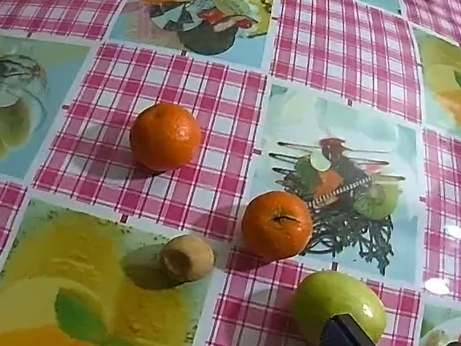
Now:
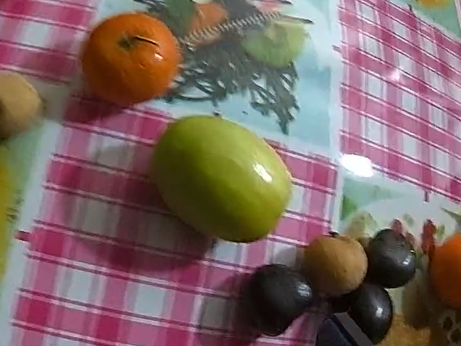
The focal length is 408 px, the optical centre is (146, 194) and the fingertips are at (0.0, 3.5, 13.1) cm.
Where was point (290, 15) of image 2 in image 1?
[388, 174]
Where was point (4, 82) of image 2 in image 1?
[188, 241]
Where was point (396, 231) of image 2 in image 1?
out of view
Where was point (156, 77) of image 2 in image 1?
[297, 243]
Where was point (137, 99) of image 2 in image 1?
[282, 256]
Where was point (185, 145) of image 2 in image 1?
[317, 295]
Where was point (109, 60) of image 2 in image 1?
[265, 230]
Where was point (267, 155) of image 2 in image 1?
[370, 298]
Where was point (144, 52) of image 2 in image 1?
[290, 227]
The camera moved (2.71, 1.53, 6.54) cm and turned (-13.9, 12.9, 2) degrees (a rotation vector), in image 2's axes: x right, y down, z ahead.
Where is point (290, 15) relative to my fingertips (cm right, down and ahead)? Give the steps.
Match in image 1: (388, 174)
Lens distortion: too large to triangulate
Depth by eye ≈ 18.7 cm
Right of the camera ≈ 7.5 cm
Down from the camera ≈ -9.3 cm
Offset = (right, down, depth) − fingertips = (7.5, -9.3, 18.7) − (0.0, 3.5, 13.1) = (7.5, -12.8, 5.6) cm
Between the fingers? no
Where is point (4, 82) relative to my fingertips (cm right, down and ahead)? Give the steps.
Match in image 1: (188, 241)
Lens distortion: too large to triangulate
Depth by eye ≈ 13.6 cm
Right of the camera ≈ -5.1 cm
Down from the camera ≈ -4.0 cm
Offset = (right, down, depth) − fingertips = (-5.1, -4.0, 13.6) − (0.0, 3.5, 13.1) = (-5.1, -7.5, 0.5) cm
Between the fingers? no
